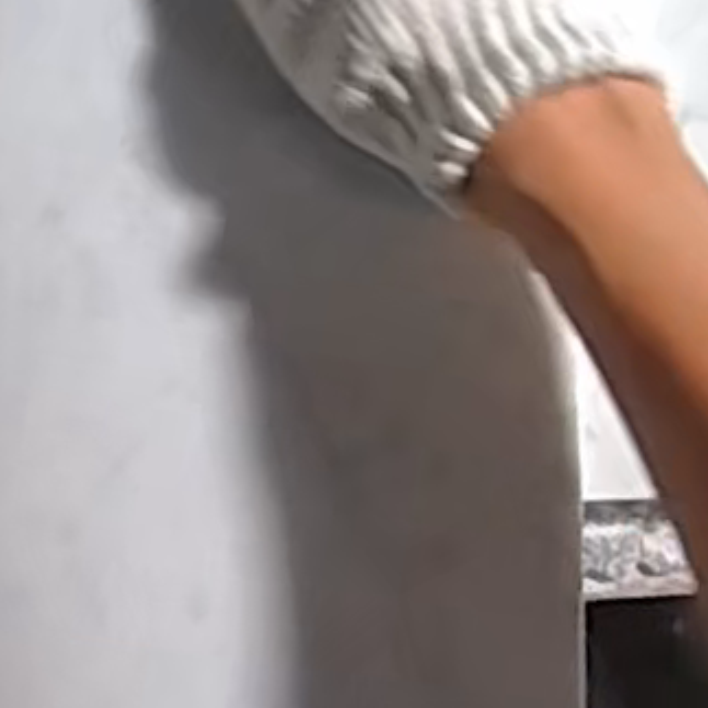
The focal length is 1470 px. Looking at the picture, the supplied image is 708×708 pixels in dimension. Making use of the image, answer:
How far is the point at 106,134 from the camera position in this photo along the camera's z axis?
364 millimetres

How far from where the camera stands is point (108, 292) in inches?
14.26

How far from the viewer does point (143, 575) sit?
1.191ft

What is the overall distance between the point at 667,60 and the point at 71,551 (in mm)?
200

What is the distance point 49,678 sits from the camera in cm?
35.9

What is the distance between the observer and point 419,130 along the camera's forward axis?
33.2 centimetres

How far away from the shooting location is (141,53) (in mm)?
365

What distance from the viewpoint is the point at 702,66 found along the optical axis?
0.391m

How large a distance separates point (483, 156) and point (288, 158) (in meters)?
0.054

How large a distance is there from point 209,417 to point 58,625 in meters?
0.061

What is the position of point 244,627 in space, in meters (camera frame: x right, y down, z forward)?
(-0.026, 0.066, 0.363)

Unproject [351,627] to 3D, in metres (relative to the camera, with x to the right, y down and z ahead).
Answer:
(0.000, 0.066, 0.360)

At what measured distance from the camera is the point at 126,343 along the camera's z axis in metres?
0.363

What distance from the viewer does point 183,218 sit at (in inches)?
14.24

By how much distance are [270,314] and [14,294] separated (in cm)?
6.1

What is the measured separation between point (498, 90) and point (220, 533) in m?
0.128

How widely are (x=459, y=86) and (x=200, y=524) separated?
4.91 inches

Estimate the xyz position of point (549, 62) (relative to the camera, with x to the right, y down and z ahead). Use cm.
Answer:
(4.3, -6.4, 31.9)
